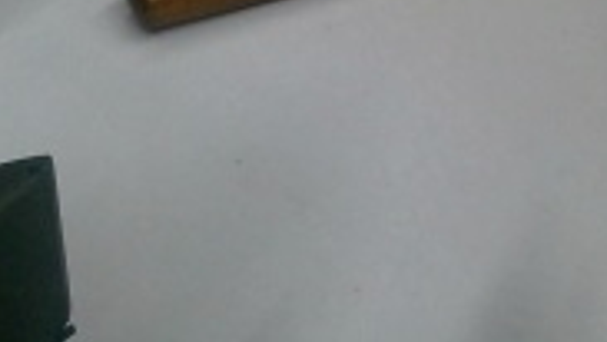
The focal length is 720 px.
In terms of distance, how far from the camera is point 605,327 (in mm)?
149

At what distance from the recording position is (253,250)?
152mm

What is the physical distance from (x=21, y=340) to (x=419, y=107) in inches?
4.90

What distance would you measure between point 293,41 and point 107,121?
0.05 metres

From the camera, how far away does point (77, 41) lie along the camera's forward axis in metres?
0.18

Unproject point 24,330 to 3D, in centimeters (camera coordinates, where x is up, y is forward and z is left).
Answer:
(-1.6, 7.6, 2.8)

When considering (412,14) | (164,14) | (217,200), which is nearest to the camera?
(217,200)

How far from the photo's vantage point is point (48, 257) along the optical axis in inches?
3.12

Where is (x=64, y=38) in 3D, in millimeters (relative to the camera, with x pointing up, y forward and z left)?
(33, 182, 59)

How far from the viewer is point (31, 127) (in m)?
0.16

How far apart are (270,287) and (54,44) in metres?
0.08

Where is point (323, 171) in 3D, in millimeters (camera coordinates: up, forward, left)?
(0, 166, -5)

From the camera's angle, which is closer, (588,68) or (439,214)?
(439,214)

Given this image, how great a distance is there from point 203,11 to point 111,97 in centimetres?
3.4

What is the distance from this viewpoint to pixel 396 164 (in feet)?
0.56

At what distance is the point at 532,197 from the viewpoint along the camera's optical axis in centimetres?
16.8

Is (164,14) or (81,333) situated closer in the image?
(81,333)

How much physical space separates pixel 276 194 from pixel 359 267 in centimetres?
2.5

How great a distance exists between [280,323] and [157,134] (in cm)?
5.4

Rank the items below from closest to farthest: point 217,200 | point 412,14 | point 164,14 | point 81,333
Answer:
1. point 81,333
2. point 217,200
3. point 164,14
4. point 412,14

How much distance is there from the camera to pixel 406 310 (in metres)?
0.15

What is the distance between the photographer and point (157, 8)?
180mm
